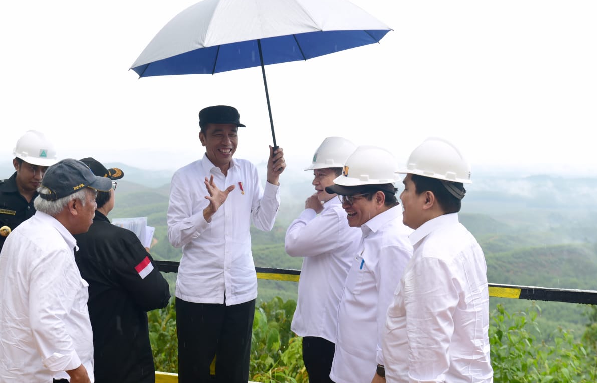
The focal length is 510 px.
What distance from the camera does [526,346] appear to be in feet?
13.7

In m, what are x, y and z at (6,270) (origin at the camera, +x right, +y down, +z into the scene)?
(-1.39, 0.37, 2.41)

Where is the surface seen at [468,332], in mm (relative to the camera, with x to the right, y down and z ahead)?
(692, 572, 2057)

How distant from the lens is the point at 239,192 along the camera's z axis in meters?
3.85

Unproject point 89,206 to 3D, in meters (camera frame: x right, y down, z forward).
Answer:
(-1.07, 0.07, 2.58)

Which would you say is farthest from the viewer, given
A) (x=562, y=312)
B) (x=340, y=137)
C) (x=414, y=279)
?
(x=562, y=312)

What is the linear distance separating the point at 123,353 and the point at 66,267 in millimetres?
874

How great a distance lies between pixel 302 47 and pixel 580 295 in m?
2.87

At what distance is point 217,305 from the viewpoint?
3636 millimetres

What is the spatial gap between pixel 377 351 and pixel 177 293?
1.74 metres

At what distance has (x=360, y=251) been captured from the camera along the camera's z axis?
8.98 ft

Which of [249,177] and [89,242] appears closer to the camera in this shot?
[89,242]

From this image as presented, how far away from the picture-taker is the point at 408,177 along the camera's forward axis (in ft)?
7.41

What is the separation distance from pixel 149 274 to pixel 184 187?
91 centimetres

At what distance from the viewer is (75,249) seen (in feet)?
9.13

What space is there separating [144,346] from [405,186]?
76.7 inches

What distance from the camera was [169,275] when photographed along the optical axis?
4977 mm

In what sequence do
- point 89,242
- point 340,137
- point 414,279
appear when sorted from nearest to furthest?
point 414,279
point 89,242
point 340,137

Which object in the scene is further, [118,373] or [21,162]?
[21,162]

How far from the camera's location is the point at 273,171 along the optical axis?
382 cm

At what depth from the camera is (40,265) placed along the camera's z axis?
91.5 inches

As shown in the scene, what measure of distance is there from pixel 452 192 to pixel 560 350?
2.90m

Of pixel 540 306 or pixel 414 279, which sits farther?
pixel 540 306
